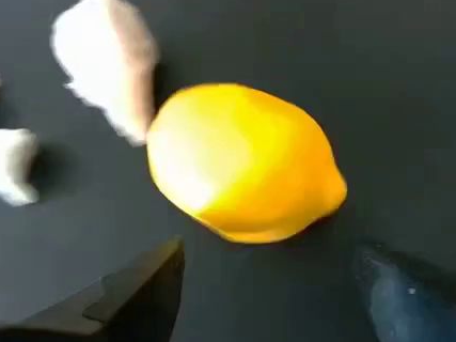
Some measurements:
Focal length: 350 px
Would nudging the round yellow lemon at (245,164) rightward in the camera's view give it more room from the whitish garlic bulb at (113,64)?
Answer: Yes.
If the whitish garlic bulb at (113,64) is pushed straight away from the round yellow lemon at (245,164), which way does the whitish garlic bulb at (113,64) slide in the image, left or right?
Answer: Left.
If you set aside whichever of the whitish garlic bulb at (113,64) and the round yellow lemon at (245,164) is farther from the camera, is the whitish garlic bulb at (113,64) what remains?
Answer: No.
